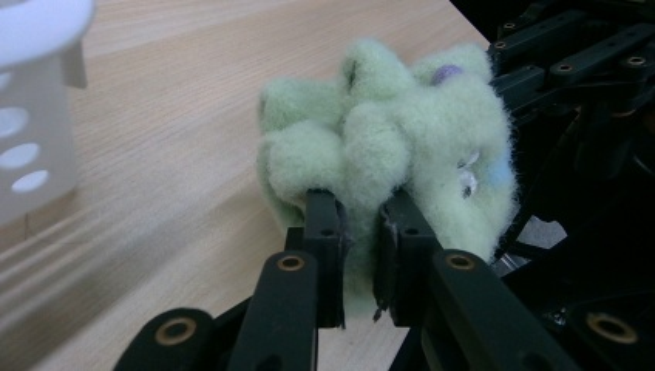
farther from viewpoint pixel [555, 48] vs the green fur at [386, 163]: pixel [555, 48]
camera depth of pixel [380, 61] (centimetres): 9.2
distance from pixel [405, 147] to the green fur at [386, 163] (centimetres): 0.7
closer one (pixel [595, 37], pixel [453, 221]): pixel [453, 221]
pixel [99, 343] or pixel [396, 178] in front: pixel [396, 178]
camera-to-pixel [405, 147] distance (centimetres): 8.2
